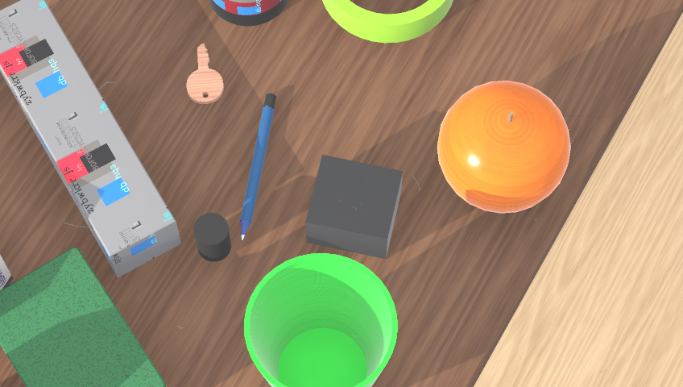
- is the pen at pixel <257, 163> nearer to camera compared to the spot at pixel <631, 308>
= yes
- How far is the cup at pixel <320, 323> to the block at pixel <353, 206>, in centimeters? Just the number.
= 7.5
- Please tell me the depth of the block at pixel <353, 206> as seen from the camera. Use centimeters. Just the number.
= 99.9
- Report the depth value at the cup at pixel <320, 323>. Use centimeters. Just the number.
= 99.6
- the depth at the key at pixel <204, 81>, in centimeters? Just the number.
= 106.8
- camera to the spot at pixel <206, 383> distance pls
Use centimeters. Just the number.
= 99.2
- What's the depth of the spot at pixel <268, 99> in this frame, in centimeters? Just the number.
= 105.9
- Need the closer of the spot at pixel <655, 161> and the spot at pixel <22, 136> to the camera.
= spot at pixel <22, 136>
